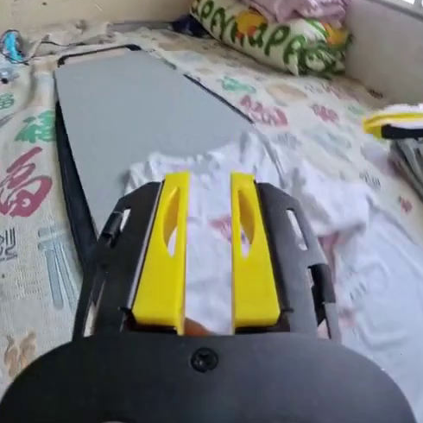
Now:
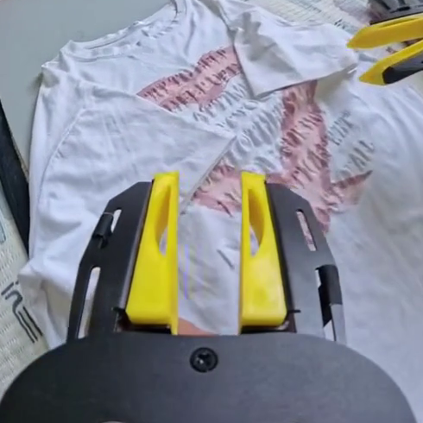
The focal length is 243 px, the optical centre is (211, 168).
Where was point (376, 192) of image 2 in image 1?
[365, 321]
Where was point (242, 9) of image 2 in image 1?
[292, 160]
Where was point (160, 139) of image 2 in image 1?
[226, 265]
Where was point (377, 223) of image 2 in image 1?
[364, 342]
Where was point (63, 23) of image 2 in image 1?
[143, 125]
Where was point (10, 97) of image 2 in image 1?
[94, 182]
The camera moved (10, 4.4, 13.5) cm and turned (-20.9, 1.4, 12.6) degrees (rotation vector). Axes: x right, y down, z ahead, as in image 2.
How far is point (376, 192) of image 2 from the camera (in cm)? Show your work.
Same point in image 1: (365, 321)
Lens distortion: too large to triangulate
Depth ≈ 27.4 cm
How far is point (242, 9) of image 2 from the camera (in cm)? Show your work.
Same point in image 1: (292, 160)
Lens distortion: too large to triangulate
Depth ≈ 44.8 cm
